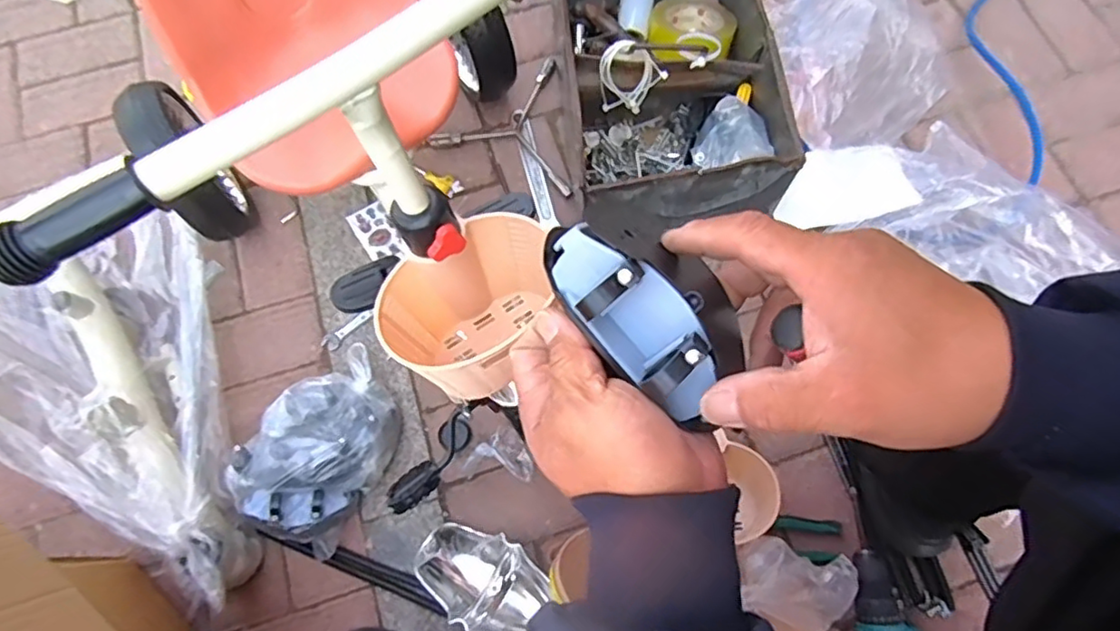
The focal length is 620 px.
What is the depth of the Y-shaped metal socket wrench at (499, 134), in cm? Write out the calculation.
Opposite edges: (427, 139), (572, 194)
Actual size parallel to the image plane ≈ 23.7 cm
Size in the image = √((572 - 427)² + (194 - 139)²) = 155 px
Distance = focal length × actual size / size in the image = 620 × 23.7 / 155 = 94.8 cm
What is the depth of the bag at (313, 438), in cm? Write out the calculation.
Opposite edges: (365, 347), (252, 526)
Actual size parallel to the image plane ≈ 26.0 cm
Size in the image = √((365 - 252)² + (526 - 347)²) = 212 px
Distance = focal length × actual size / size in the image = 620 × 26.0 / 212 = 76.0 cm
